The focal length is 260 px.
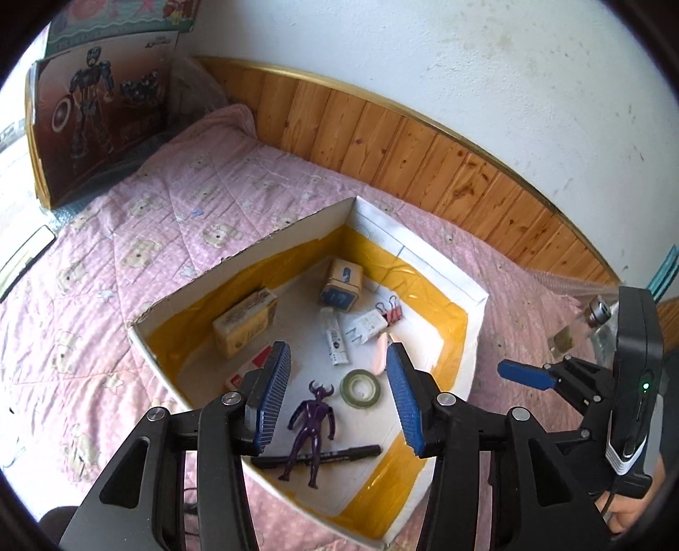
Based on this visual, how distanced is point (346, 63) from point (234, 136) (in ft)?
1.098

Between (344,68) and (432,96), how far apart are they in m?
0.212

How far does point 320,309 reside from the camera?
345 millimetres

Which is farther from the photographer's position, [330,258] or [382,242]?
[330,258]

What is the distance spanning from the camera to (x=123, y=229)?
314 mm

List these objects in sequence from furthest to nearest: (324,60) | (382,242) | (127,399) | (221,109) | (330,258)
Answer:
(221,109), (324,60), (330,258), (382,242), (127,399)

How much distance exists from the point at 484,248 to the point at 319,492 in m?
0.688

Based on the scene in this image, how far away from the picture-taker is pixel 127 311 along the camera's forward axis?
0.808ft

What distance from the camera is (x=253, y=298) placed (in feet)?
0.860

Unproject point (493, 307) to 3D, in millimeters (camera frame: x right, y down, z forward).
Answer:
(332, 56, 482)

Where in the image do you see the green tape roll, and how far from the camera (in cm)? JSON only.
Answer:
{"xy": [360, 388], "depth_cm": 29.0}

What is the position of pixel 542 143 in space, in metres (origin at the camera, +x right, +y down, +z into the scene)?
(0.513, -0.343, 0.433)

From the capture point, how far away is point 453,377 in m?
0.234

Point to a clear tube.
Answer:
(335, 339)

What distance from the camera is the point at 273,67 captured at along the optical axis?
1.585ft

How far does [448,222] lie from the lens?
64.7cm

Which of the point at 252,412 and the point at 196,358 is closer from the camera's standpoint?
the point at 252,412

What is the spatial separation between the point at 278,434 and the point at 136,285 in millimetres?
257

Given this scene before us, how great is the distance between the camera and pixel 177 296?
168 millimetres
